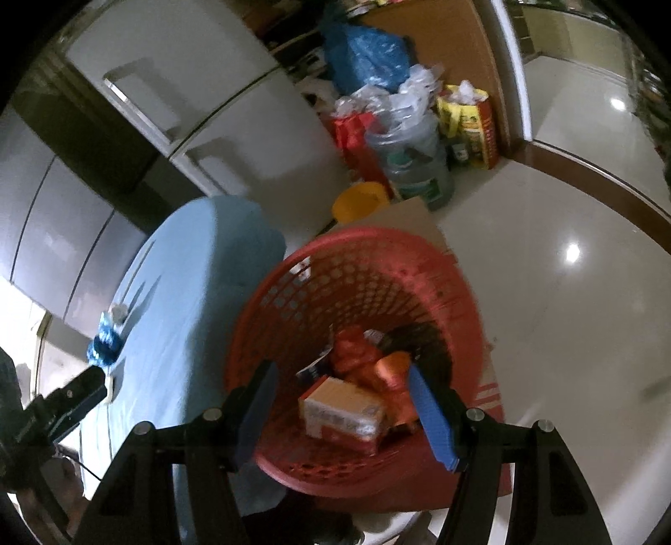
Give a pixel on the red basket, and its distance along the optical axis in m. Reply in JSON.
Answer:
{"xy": [357, 268], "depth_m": 0.283}

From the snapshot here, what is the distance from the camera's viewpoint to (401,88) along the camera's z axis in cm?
81.3

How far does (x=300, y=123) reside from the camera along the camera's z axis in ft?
2.64

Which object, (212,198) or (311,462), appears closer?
(311,462)

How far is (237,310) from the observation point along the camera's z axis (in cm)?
27.2

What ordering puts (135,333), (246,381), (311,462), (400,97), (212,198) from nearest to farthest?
(311,462) < (246,381) < (135,333) < (212,198) < (400,97)

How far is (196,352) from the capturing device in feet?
0.69

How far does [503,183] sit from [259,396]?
1.12m

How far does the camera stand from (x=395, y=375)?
225 mm

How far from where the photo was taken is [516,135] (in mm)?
789

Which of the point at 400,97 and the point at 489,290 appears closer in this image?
the point at 489,290

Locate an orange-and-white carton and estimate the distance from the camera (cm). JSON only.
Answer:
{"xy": [342, 413], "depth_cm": 22.1}

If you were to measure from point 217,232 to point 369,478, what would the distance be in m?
0.33

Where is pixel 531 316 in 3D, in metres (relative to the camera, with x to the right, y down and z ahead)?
(0.543, 0.064, 0.581)

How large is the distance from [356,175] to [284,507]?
1120 mm

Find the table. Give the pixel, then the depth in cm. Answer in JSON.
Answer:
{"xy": [189, 294], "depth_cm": 26.9}

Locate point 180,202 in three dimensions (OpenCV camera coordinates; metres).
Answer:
(-0.921, -0.530, 1.209)

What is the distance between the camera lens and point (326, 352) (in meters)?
0.30

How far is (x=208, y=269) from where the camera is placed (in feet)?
0.88

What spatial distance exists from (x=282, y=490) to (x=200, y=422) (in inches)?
10.68
